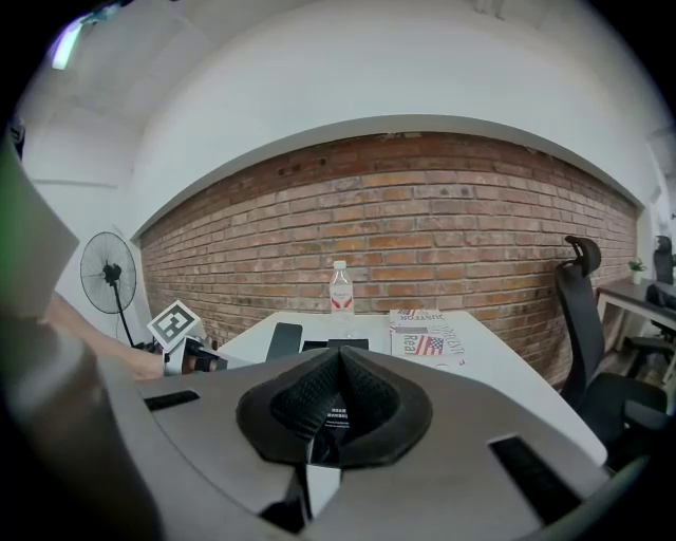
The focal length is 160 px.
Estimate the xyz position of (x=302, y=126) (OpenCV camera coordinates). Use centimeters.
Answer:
(-12.7, -49.5, 43.8)

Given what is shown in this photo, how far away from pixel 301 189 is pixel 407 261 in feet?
1.67

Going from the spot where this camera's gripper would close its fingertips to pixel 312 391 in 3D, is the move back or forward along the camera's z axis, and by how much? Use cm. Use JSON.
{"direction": "back", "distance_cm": 3.3}

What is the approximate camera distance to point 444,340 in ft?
1.05

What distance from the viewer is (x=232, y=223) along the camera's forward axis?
0.72 meters

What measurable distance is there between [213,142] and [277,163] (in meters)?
0.35

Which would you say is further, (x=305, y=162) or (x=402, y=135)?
(x=305, y=162)

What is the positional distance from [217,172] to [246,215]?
26.1 centimetres

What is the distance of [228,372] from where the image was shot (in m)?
0.06

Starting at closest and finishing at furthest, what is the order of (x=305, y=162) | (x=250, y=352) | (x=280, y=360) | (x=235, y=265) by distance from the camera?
(x=280, y=360), (x=250, y=352), (x=305, y=162), (x=235, y=265)

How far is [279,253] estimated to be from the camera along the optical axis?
674 mm

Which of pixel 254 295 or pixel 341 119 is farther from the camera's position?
pixel 254 295

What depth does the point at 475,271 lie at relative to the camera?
497 millimetres

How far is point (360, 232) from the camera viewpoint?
58.3cm

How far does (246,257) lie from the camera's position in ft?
2.37

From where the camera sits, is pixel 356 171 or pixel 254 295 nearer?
pixel 356 171

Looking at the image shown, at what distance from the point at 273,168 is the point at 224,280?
64.4 centimetres

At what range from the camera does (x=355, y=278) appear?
609 millimetres

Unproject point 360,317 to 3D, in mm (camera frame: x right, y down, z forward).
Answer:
(82, 185, 591)

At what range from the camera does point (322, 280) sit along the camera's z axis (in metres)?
0.64

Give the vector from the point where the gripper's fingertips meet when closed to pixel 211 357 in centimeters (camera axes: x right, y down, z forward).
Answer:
(-16.0, 6.3, 5.4)

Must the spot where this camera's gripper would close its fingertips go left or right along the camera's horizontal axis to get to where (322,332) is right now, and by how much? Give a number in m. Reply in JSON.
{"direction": "left", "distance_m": 0.048}

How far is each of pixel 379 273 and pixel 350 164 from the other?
0.44m

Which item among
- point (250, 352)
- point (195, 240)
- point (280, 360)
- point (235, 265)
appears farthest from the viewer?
point (195, 240)

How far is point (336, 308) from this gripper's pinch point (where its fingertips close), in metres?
0.31

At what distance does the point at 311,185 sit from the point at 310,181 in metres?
0.02

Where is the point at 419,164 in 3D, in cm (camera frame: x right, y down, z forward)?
(30.1, -39.2, 49.8)
